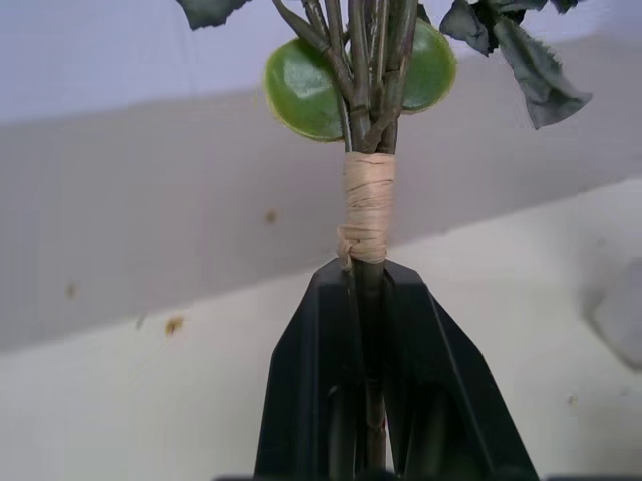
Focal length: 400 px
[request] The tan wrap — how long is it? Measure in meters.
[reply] Best guess, 0.023 metres.
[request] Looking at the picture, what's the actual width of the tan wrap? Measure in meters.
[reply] Probably around 0.010 metres.
